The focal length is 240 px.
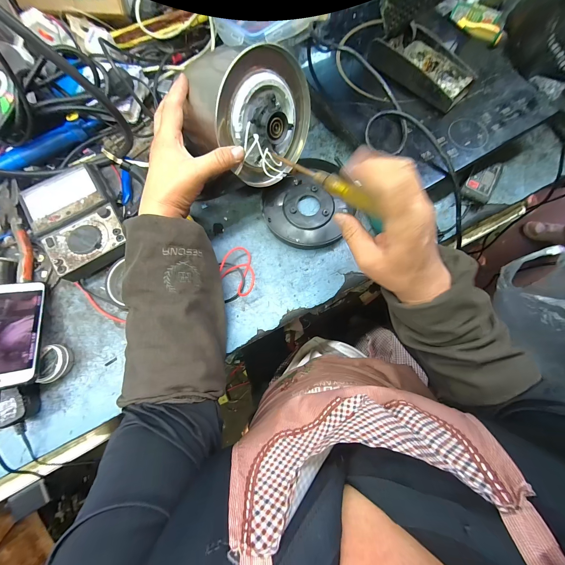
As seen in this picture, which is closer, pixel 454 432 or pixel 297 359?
pixel 454 432

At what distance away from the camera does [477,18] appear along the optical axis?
49.1 cm

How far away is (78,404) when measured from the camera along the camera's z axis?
0.34 meters

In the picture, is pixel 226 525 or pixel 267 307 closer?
pixel 226 525

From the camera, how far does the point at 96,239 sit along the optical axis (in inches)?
14.04

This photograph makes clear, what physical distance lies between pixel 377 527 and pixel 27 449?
0.45m

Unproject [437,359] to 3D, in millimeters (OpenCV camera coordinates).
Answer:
(192, 96, 301)

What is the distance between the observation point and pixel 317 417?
0.27 meters

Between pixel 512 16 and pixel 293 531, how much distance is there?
0.86 meters

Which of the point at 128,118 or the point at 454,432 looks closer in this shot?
the point at 454,432

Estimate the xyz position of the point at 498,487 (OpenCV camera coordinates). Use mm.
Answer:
(149, 142, 168)

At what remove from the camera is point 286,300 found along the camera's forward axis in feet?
1.22

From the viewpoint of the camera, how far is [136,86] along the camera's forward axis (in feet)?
1.38

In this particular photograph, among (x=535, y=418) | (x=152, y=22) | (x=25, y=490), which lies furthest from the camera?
(x=152, y=22)

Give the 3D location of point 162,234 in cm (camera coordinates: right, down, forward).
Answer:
(-13.8, -5.5, 27.8)

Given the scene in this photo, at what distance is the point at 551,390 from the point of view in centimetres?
27.3

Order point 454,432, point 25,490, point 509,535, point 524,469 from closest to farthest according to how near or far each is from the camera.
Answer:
point 509,535
point 524,469
point 454,432
point 25,490

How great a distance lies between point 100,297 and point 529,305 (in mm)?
791

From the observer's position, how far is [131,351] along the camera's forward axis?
0.28m

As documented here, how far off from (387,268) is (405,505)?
0.19 meters

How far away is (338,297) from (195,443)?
100.5cm

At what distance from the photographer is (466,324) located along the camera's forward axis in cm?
26.2

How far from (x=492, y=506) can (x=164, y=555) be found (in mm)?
219
